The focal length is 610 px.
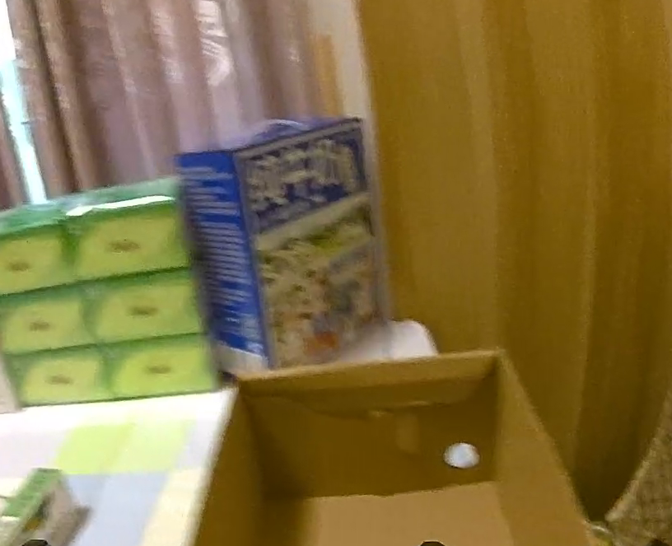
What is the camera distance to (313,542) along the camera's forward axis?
0.46 metres

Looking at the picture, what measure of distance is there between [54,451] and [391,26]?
2.073ft

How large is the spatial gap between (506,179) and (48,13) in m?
1.22

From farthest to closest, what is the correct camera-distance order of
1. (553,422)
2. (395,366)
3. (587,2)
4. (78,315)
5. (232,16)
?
1. (232,16)
2. (553,422)
3. (587,2)
4. (78,315)
5. (395,366)

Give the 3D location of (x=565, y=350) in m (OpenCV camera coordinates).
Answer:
(0.341, 0.100, 0.869)

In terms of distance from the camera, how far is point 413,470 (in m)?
0.50

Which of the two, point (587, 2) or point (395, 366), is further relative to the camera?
point (587, 2)

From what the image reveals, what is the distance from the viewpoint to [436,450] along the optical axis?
49.1cm

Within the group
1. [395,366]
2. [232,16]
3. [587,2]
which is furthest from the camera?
[232,16]

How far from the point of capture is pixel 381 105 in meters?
0.74

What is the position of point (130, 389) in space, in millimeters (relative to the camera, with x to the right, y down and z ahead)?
(-242, 135, 694)

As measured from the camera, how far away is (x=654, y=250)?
833 millimetres

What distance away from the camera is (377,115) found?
744mm

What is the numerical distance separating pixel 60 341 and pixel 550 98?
0.68 m

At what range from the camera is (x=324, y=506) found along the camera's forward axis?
0.50 meters

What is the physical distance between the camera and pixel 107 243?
0.63m

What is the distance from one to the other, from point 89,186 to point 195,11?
0.53 metres

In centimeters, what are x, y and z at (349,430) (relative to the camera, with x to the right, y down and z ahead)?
(1.2, 12.4, 48.3)

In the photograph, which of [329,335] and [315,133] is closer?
[315,133]

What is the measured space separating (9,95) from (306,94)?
76.8cm

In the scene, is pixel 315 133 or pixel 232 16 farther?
pixel 232 16

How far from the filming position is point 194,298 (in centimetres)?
65.5

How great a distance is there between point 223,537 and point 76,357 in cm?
40.3
